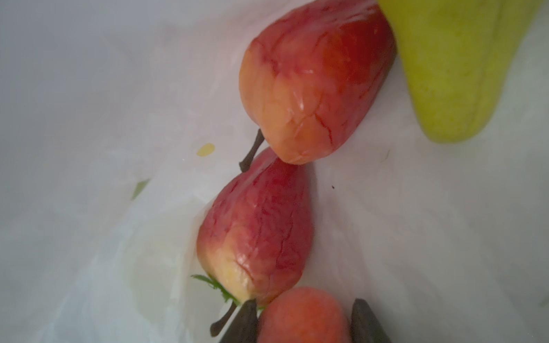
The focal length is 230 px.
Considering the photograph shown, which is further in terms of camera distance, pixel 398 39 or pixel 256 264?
pixel 256 264

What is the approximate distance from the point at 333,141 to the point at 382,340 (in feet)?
0.19

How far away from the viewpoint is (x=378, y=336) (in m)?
0.07

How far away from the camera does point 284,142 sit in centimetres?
8.3

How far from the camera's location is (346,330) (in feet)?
0.24

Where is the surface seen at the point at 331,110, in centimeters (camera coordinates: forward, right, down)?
(7.9, 2.0, -2.0)

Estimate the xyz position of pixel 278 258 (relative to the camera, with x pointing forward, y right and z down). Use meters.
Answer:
(0.097, 0.002, 0.034)

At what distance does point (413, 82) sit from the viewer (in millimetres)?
70

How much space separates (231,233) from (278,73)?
6.0 cm

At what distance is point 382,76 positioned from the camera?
0.290ft

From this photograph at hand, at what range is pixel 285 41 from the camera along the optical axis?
3.21 inches

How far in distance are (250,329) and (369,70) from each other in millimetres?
93

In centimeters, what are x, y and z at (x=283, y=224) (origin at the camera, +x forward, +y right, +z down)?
(10.0, 0.4, 2.1)

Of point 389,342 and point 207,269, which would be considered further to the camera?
point 207,269

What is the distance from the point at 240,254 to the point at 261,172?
0.03 m

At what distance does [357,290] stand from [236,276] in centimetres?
5.1

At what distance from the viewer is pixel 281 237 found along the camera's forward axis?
9.9cm

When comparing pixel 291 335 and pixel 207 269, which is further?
pixel 207 269

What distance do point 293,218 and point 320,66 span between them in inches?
2.32

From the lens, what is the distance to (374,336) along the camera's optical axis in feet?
0.22

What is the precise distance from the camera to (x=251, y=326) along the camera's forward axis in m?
0.08
